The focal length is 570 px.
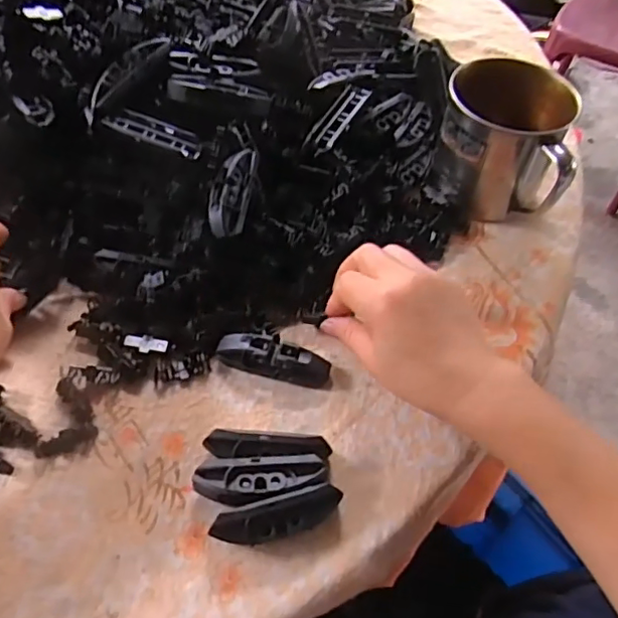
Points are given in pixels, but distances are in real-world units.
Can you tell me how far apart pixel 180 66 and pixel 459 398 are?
11.65 inches

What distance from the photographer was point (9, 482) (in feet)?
1.048

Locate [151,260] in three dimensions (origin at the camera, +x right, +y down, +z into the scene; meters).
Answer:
(-0.107, -0.033, 0.388)

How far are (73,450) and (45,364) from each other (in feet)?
0.207

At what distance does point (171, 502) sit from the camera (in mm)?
319

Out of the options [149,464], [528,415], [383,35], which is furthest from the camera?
[383,35]

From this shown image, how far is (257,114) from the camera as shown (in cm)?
41.2

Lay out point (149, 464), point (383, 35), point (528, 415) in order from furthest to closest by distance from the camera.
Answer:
point (383, 35) → point (149, 464) → point (528, 415)

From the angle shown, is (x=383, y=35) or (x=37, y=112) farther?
(x=383, y=35)

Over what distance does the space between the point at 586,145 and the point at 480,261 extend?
122.8cm

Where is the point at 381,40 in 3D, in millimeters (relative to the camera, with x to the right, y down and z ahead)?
(66, -243, 518)

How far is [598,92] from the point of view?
1.537m

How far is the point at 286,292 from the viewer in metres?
0.386

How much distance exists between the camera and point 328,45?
50.6 cm

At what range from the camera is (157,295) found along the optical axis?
369 mm

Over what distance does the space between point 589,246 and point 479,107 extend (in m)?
1.040

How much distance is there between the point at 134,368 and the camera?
14.10 inches

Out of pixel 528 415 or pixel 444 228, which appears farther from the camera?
pixel 444 228

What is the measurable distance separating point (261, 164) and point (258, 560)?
0.264 metres

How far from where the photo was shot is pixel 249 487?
305 mm

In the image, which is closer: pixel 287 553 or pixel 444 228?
pixel 287 553

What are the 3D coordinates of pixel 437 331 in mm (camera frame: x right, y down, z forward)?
(71, 13, 318)

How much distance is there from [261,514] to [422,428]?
0.115 meters
